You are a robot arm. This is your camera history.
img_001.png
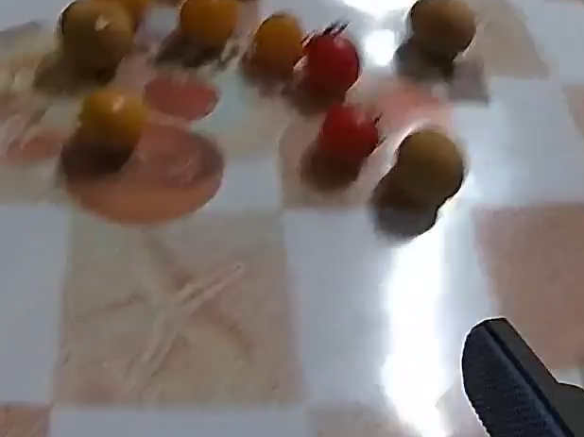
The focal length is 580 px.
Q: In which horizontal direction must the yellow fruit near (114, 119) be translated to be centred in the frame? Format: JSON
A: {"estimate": "right"}
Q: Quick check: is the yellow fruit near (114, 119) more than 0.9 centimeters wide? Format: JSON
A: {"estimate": true}
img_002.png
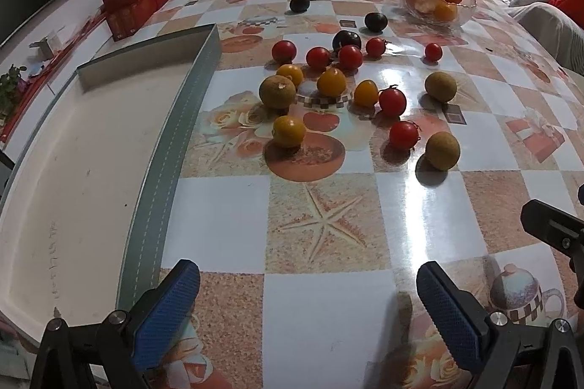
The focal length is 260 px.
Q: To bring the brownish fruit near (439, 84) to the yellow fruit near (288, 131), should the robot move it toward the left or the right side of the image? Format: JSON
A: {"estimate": "left"}
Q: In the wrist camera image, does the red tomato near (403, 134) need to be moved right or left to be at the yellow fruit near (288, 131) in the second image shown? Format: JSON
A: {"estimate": "left"}
